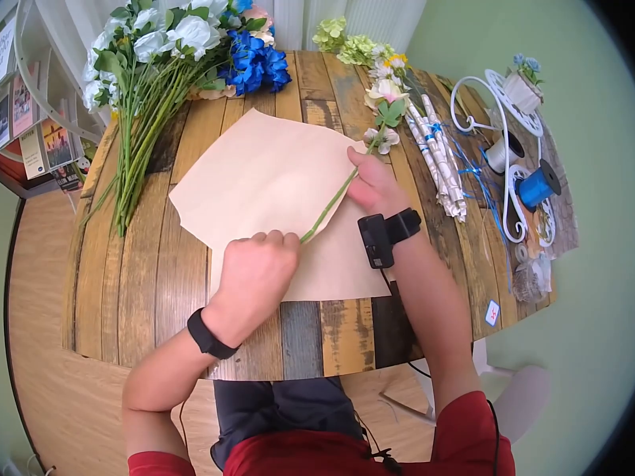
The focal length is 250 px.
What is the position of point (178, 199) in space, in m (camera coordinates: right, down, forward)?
(-0.234, -0.066, 0.362)

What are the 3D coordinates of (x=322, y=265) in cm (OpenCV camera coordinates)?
(0.8, 4.1, 37.0)

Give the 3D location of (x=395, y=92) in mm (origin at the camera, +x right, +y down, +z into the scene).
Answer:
(177, -310, 441)

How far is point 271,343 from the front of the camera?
0.322m

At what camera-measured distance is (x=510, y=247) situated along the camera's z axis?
44.4 cm

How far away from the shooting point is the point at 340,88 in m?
0.516

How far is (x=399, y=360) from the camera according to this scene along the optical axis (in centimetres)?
33.6

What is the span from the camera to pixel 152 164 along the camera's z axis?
1.236ft

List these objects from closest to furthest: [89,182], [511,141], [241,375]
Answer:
[241,375], [89,182], [511,141]

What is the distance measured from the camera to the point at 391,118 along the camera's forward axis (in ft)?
1.381

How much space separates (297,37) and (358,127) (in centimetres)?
36.7

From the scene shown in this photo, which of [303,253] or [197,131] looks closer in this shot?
[303,253]

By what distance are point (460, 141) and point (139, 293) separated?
78.2 cm

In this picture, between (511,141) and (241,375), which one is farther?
(511,141)

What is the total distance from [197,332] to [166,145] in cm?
38.1

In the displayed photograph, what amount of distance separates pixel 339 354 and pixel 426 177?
373 millimetres

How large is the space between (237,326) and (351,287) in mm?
187

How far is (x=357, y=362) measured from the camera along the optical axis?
0.325 m

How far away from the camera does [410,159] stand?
46.8cm

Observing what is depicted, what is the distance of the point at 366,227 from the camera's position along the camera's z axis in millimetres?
301

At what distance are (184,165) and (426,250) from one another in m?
0.425

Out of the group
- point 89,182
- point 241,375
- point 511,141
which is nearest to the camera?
point 241,375

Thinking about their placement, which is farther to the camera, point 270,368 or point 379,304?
point 379,304
